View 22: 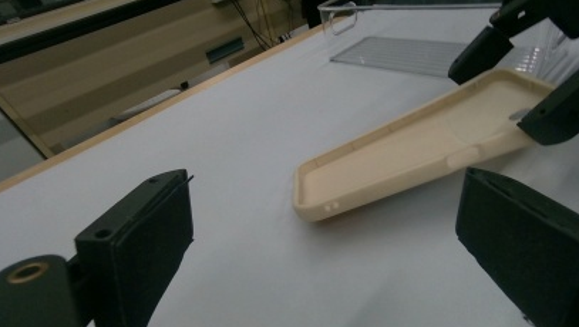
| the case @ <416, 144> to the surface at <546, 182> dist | 8.0 centimeters |
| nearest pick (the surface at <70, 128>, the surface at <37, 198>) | the surface at <37, 198> |
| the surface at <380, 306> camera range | 15.6 centimeters |
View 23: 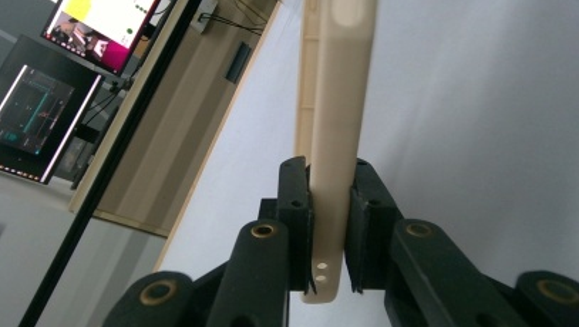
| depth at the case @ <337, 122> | 7.6 centimeters |
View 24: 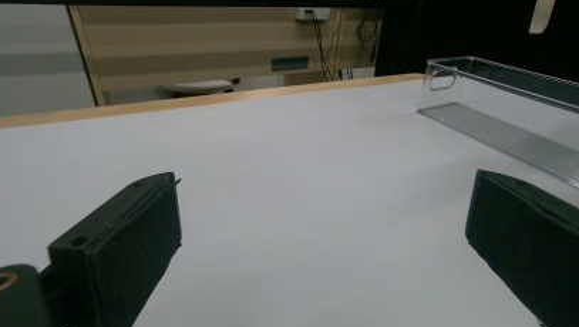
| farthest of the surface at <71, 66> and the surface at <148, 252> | the surface at <71, 66> |
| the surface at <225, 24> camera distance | 137.6 centimeters |
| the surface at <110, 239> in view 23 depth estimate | 128.6 centimeters |
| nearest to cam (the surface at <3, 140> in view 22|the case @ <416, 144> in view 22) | the case @ <416, 144> in view 22 |
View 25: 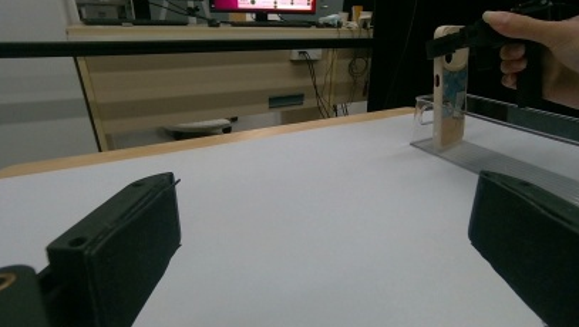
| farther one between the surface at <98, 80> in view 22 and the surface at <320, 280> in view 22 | the surface at <98, 80> in view 22 |
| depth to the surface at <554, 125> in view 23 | 11.9 centimeters |
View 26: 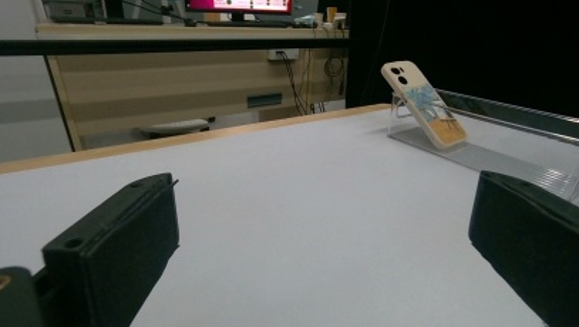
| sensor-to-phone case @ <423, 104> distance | 47.9 centimeters |
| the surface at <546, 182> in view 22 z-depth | 18.9 centimeters |
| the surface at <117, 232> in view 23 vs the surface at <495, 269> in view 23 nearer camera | the surface at <495, 269> in view 23 |
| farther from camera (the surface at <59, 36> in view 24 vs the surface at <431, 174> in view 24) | the surface at <59, 36> in view 24 |
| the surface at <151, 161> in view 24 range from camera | 30.5 centimeters |
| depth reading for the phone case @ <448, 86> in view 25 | 43.1 centimeters |
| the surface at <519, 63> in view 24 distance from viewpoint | 94.1 centimeters |
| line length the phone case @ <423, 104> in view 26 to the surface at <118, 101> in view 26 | 127.7 centimeters |
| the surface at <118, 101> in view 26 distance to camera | 132.4 centimeters |
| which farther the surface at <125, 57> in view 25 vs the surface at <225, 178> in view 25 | the surface at <125, 57> in view 25 |
